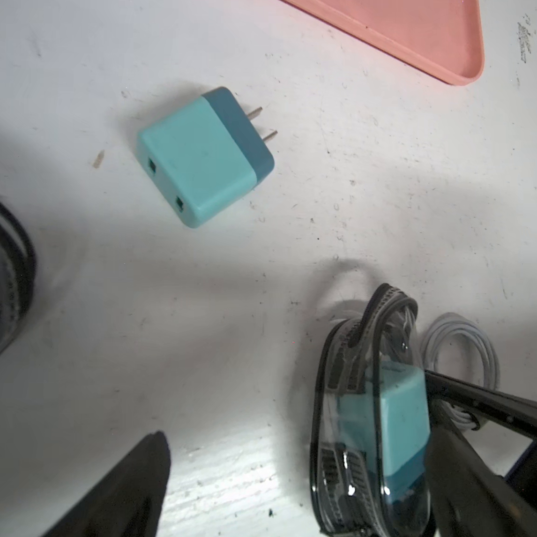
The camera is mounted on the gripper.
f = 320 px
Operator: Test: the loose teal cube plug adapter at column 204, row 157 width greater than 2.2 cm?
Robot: Yes.
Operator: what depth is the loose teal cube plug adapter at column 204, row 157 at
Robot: 13 cm.
